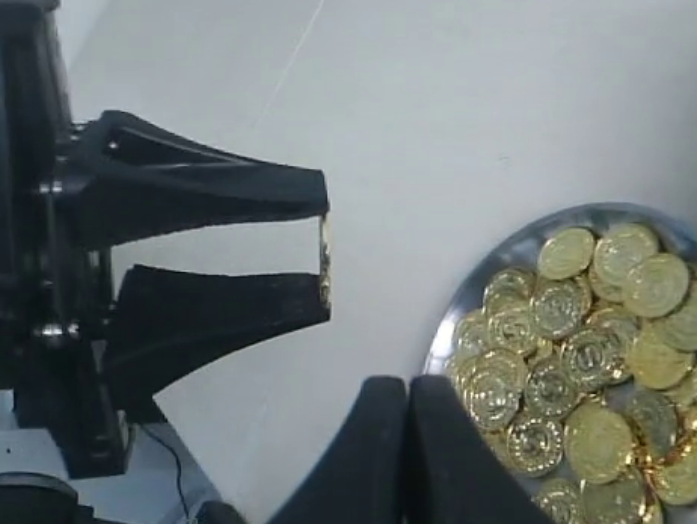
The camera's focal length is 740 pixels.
How wide is the gold coin near (655, 284) where the fingers would close on it? Answer: Best guess: 34 mm.
Can you tell how far the gold coin near (655, 284) is from the camera? Answer: Somewhere near 362 mm.
